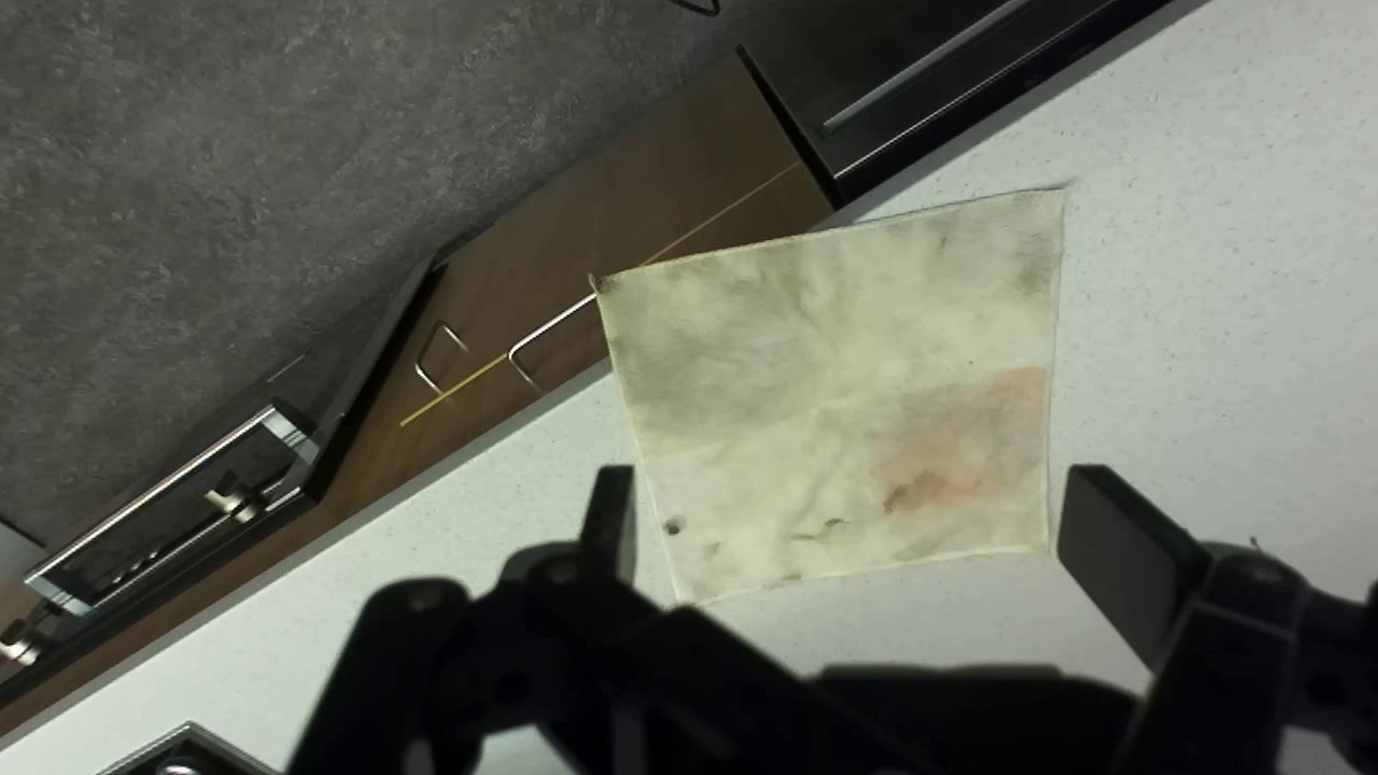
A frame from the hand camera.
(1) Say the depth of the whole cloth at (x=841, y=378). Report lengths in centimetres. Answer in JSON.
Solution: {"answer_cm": 53.7}
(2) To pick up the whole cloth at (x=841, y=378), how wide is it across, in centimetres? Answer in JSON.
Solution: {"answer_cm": 29.0}
